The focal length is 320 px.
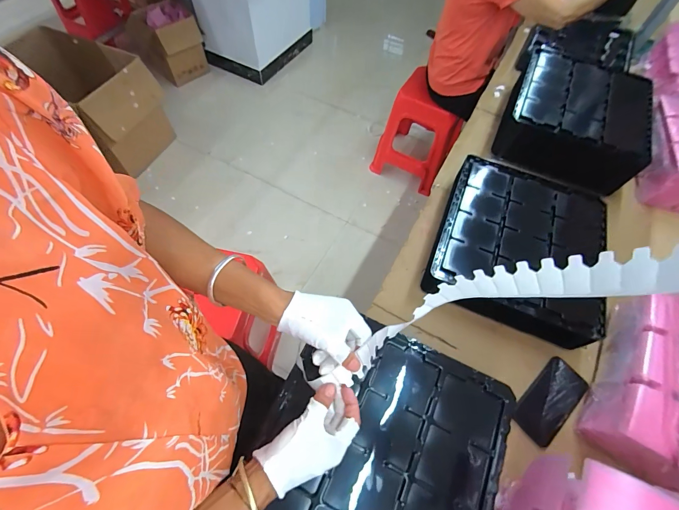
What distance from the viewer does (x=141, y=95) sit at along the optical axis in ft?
4.98

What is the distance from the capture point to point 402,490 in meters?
0.44

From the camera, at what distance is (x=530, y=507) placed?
39.1 cm

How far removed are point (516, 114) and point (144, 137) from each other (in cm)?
171.1

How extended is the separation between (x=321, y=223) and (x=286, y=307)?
1.32 m

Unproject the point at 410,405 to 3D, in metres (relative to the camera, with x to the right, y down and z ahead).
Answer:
(0.112, 0.235, 0.498)

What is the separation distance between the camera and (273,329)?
114.8cm

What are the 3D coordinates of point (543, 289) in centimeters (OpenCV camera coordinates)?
(16.6, 2.8, 25.8)

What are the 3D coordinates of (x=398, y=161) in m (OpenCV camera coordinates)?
(0.322, -0.509, 1.728)

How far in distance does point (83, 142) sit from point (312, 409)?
1.119 ft

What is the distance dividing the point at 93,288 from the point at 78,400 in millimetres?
69

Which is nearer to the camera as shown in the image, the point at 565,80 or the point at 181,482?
the point at 181,482

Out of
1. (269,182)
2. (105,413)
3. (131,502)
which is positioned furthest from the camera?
(269,182)

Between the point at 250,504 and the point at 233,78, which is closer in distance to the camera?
the point at 250,504

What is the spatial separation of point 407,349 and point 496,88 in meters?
1.01

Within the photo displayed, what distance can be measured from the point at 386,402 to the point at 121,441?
0.38 m

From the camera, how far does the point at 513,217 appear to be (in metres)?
0.73

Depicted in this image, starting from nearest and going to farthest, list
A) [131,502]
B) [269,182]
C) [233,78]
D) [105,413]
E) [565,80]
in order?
[105,413], [131,502], [565,80], [269,182], [233,78]

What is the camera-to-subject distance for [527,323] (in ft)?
2.11

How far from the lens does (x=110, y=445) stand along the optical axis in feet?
0.67

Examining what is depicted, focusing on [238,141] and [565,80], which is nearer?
[565,80]

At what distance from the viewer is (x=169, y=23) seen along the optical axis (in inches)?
70.27

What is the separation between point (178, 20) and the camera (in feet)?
5.85
